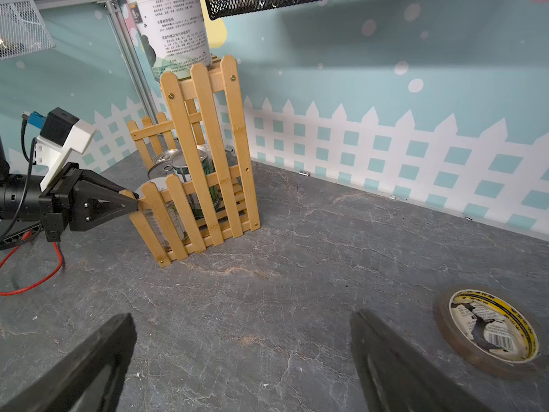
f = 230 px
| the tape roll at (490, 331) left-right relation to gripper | Right. |
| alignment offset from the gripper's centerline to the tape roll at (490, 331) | 305 millimetres right, 174 millimetres down. |
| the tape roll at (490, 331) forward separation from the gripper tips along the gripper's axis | 126 millimetres. |
